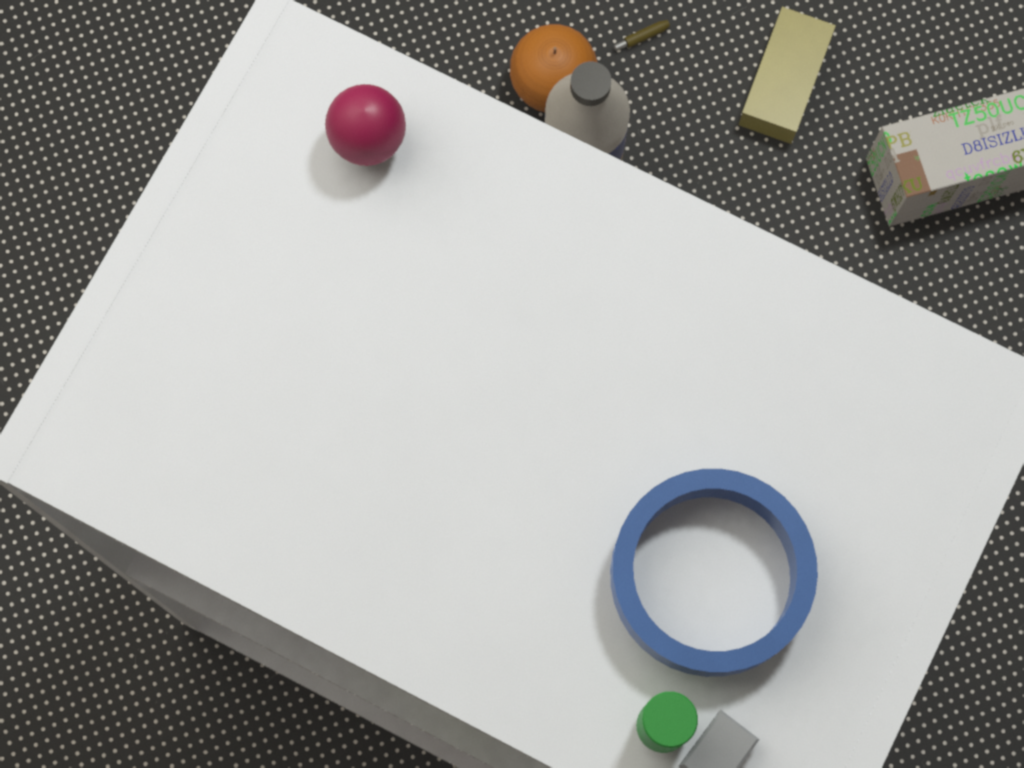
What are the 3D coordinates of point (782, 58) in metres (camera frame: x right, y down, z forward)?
(0.223, -0.268, 1.674)

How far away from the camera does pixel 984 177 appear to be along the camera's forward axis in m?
1.61

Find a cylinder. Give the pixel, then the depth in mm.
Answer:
(667, 722), 906 mm

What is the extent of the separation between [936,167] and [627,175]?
2.162 feet

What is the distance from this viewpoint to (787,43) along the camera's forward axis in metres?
1.68

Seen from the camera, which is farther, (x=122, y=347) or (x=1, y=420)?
(x=1, y=420)

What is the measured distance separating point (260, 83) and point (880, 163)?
2.481 feet

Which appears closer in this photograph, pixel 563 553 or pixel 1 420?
pixel 563 553

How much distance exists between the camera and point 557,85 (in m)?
1.54

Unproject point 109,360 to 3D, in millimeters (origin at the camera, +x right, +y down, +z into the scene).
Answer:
(-196, -11, 988)

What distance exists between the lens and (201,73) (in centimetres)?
170.0

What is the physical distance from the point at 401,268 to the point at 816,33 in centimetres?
78.2

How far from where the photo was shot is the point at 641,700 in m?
0.95

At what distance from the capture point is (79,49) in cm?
170.4

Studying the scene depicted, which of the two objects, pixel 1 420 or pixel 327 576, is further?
pixel 1 420

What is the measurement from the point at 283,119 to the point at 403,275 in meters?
0.10

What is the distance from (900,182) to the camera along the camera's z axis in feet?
5.26

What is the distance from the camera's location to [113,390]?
98.4 centimetres
